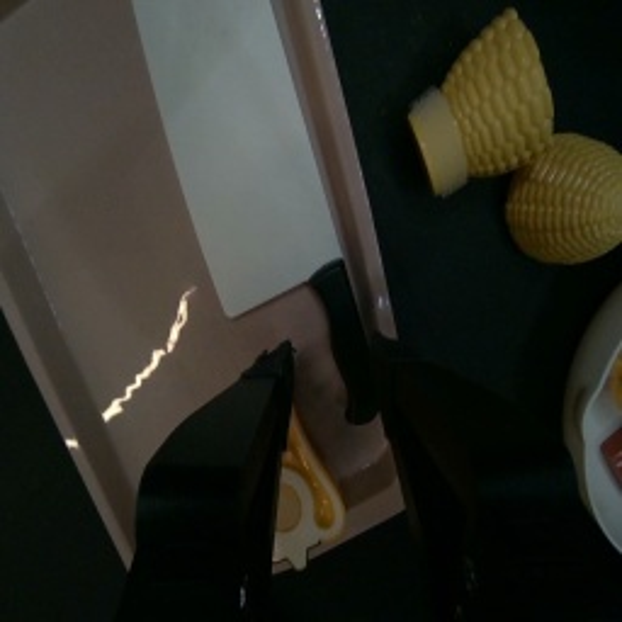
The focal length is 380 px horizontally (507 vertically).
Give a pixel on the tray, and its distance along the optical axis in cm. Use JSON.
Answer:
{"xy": [98, 365], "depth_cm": 16.3}

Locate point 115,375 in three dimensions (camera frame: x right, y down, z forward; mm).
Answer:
(-84, 21, 164)

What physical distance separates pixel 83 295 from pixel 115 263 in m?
0.018

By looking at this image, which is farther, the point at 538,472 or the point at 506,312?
the point at 506,312

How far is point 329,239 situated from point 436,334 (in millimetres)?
60

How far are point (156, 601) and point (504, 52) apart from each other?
152mm

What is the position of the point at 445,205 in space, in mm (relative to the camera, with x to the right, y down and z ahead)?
(57, -34, 161)

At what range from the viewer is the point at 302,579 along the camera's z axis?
196 millimetres

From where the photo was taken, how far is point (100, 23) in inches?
5.41

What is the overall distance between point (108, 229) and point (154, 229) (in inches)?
0.74

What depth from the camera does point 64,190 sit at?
149 millimetres

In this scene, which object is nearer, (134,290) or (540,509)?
(540,509)

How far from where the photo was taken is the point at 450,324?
171 millimetres

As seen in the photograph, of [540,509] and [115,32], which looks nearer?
[540,509]

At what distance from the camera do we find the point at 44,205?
0.150 metres

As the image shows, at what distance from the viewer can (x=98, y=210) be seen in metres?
0.150

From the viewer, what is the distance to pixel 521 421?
0.082m

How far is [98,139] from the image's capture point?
145 millimetres
